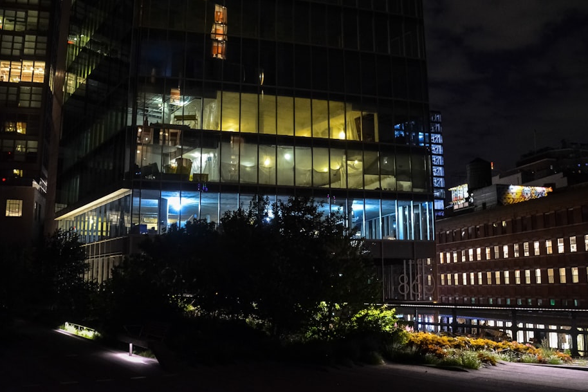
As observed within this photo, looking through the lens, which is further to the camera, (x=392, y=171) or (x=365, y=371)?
(x=392, y=171)

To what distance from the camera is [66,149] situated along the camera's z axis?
54.5 meters

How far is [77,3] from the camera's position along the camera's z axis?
5223 centimetres

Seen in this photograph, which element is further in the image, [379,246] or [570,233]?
[570,233]

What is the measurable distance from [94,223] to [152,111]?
38.3ft

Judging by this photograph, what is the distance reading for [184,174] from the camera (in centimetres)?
3808

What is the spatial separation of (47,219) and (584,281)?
6257 centimetres

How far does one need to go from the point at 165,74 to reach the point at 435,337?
2724 cm

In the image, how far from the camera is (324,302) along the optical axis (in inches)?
739

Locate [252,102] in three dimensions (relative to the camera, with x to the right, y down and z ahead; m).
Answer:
(-2.81, -6.35, 40.21)

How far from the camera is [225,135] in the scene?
3917 centimetres

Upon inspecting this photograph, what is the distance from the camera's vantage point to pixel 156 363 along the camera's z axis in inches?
613

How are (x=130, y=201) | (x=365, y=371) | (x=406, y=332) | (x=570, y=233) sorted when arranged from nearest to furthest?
(x=365, y=371) → (x=406, y=332) → (x=130, y=201) → (x=570, y=233)

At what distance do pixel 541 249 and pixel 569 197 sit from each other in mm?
8352

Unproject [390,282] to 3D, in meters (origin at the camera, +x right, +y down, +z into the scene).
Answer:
(6.97, 6.30, 43.45)

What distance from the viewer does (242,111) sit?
131 feet

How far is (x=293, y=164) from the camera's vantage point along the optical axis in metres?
40.4

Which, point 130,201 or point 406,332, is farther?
point 130,201

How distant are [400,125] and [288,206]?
25.4 metres

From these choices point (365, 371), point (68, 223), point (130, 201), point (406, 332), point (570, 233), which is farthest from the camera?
point (570, 233)

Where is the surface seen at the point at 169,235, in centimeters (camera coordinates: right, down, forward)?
(-474, 152, 2265)

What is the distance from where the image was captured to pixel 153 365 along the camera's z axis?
15.3 meters

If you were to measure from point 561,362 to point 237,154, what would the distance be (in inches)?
1032
